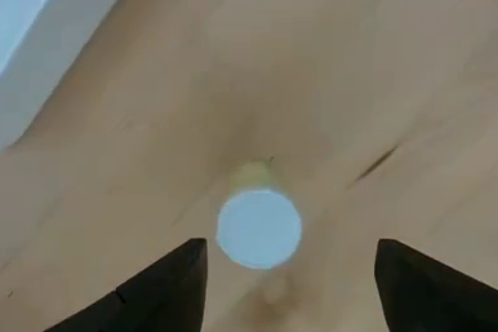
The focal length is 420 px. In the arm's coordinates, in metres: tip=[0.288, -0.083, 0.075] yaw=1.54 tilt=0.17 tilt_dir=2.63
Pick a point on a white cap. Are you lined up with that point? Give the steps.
White cap: pixel (259, 220)
Where the gripper would land: (282, 233)
Gap right in the picture ~ -0.006 m
Gap up in the picture ~ 0.004 m
Picture right, in the arm's axes = (cos(yaw), sin(yaw)) = (cos(1.54), sin(1.54)) = (0.031, 1.000)
Picture up, in the arm's axes = (-sin(yaw), cos(yaw)) = (-1.000, 0.031)
Move = gap right * picture right + gap up * picture up = -0.006 * (0.031, 1.000) + 0.004 * (-1.000, 0.031) = (-0.004, -0.006) m
Target = tip + move = (0.288, -0.083) + (-0.004, -0.006) = (0.284, -0.089) m
Distance to move = sqrt((-0.004)**2 + (-0.006)**2) = 0.007 m
Lined up (within 0.02 m)? 0.007 < 0.02, so yes
